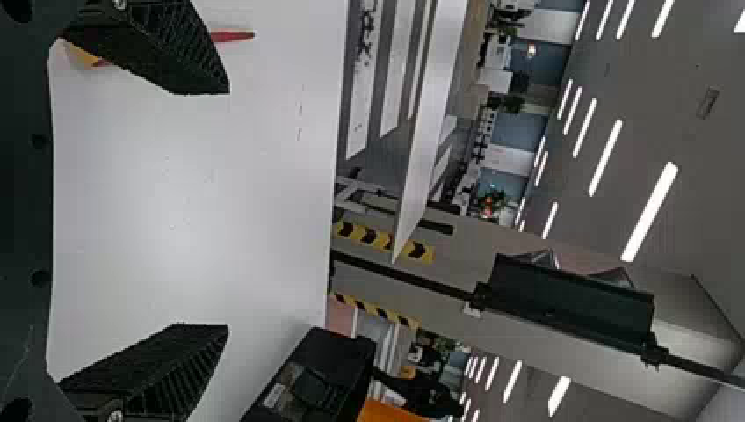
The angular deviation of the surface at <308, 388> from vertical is 10 degrees.
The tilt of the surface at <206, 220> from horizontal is 0 degrees.
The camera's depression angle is 15 degrees.
